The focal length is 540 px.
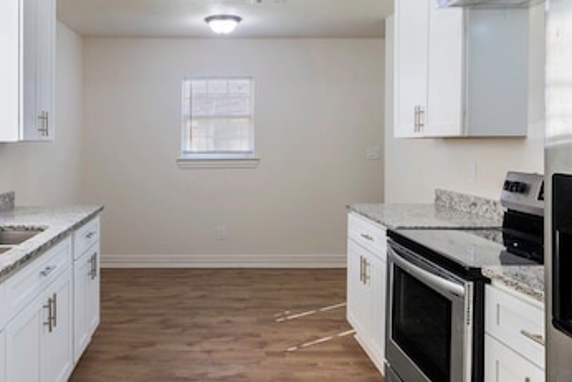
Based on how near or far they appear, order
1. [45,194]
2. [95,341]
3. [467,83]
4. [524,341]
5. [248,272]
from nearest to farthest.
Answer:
1. [524,341]
2. [467,83]
3. [95,341]
4. [45,194]
5. [248,272]

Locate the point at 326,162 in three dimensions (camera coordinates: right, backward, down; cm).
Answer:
(41, -586, -31)

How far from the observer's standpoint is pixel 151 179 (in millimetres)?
5636

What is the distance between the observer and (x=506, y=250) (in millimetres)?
2240

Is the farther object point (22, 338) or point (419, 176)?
point (419, 176)

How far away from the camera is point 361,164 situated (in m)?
5.90

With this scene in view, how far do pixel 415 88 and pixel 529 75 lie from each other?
64cm

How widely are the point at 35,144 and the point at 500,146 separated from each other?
3180 mm

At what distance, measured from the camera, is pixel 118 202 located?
5.60 m

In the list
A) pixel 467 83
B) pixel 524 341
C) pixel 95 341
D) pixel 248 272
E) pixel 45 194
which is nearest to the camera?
pixel 524 341

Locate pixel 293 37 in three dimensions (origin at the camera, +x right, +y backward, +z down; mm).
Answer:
(64, -5594, -1617)

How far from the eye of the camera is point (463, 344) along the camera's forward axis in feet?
6.54

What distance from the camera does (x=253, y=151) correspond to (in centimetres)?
578

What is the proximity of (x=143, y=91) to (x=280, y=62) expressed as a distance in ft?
4.92

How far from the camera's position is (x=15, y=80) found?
2.74 meters

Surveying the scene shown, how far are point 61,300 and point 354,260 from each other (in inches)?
71.4

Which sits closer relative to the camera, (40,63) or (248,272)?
(40,63)

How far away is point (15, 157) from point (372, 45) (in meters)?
3.85

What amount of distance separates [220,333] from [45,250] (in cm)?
182

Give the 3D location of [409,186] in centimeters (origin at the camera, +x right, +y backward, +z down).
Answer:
(96, -445, -5)

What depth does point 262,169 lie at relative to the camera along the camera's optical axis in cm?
579

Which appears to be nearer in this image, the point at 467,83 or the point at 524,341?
the point at 524,341

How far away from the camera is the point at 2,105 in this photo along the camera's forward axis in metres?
2.73
